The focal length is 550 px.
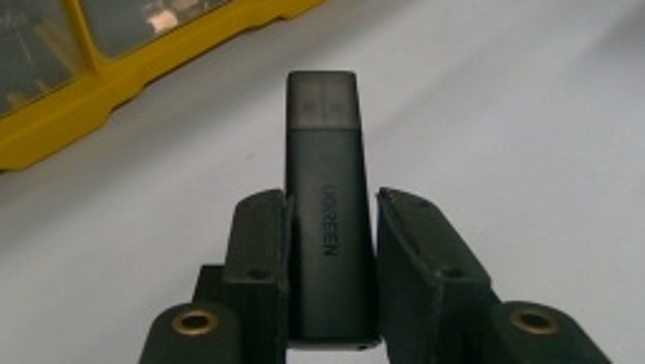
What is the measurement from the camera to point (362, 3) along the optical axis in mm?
380

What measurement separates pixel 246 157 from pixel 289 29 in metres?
0.112

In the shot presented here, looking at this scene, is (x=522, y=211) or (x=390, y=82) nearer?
(x=522, y=211)

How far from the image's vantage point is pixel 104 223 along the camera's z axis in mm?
257

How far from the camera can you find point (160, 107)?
308mm

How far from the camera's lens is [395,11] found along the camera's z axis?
37.6cm

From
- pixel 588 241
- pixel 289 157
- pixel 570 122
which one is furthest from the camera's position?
pixel 570 122

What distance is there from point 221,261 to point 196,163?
2.44 inches

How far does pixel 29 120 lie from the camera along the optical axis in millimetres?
263

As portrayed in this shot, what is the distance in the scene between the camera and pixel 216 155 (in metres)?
0.289

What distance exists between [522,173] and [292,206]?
0.228m

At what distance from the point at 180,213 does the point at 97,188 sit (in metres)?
0.047

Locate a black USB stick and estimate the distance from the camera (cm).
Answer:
(325, 206), 9.6 cm

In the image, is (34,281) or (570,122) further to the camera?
(570,122)

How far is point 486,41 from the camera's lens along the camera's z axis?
14.27 inches

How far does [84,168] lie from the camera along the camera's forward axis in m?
0.277

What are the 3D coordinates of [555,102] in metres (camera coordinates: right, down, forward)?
(0.133, -0.046, 0.331)

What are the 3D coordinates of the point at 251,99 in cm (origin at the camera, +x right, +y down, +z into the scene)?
(-4.1, -4.7, 31.6)
